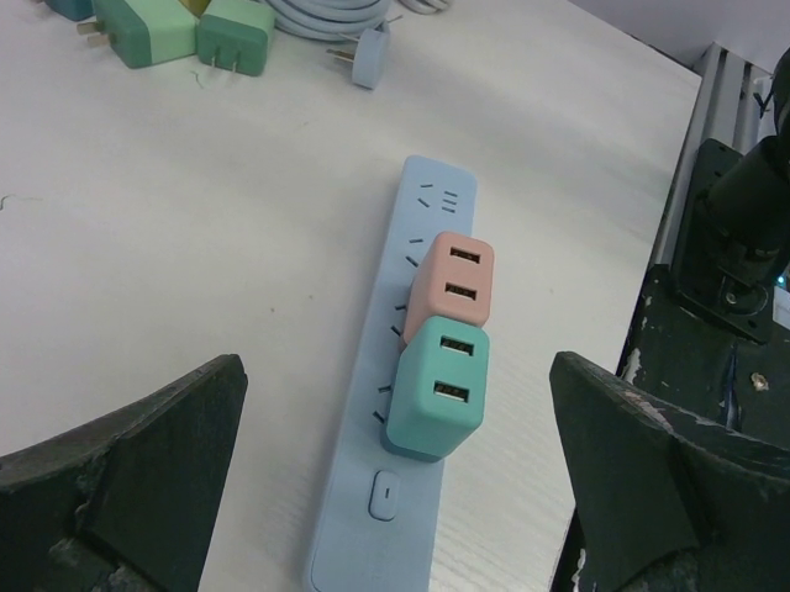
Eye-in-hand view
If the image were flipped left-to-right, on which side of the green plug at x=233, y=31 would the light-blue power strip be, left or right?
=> Left
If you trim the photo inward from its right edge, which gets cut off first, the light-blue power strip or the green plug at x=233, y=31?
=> The light-blue power strip
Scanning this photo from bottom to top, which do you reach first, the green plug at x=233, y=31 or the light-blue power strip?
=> The light-blue power strip
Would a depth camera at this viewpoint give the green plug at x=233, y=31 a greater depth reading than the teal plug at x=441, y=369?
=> Yes
